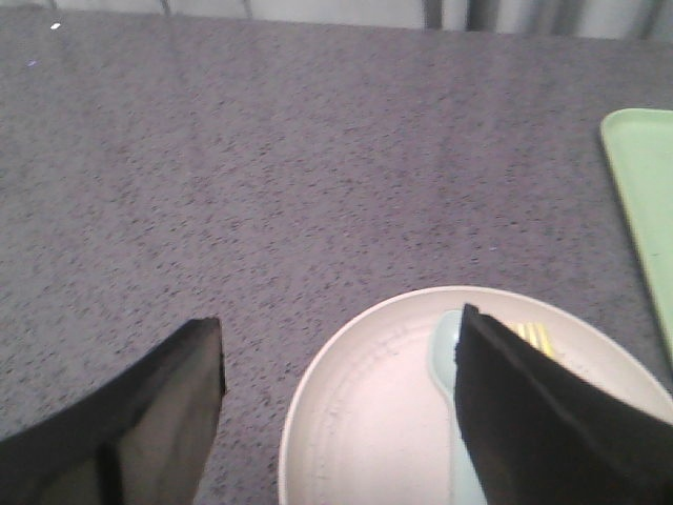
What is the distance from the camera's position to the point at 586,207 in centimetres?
37.6

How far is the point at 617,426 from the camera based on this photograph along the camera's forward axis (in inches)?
2.78

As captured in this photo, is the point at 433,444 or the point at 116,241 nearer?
the point at 433,444

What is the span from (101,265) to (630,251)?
35.7 centimetres

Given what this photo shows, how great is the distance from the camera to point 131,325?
32.1 cm

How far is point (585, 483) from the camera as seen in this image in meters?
0.068

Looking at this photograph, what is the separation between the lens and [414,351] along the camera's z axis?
0.305 meters

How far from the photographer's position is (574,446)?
0.233 feet

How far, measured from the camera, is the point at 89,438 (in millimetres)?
68

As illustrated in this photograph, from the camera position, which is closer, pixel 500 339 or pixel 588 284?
pixel 500 339

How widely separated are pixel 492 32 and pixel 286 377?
0.427m

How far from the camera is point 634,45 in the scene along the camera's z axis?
20.42 inches

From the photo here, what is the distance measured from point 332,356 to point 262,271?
0.088 meters

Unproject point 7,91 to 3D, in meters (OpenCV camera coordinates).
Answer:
(-0.312, -0.131, 0.492)

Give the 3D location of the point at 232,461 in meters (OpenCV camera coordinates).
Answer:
(-0.054, 0.121, 0.271)

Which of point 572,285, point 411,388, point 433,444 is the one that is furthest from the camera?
point 572,285

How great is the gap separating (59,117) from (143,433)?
46.3 cm

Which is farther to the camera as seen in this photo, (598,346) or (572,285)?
(572,285)

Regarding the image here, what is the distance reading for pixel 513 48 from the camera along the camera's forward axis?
0.519 metres

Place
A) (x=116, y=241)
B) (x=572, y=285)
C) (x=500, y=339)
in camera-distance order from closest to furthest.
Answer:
(x=500, y=339), (x=572, y=285), (x=116, y=241)

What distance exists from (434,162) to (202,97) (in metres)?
0.223

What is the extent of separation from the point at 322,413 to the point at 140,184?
236 mm

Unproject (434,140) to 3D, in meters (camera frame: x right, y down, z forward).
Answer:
(0.081, -0.074, 0.430)
